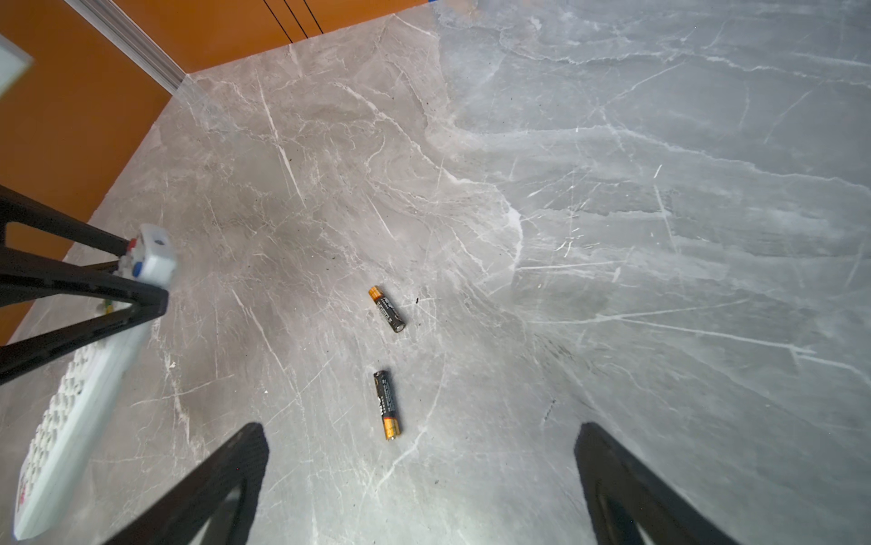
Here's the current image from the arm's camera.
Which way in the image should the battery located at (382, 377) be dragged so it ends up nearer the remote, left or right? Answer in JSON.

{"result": "left"}

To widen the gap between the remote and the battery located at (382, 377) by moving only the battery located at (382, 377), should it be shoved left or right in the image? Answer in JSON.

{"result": "right"}

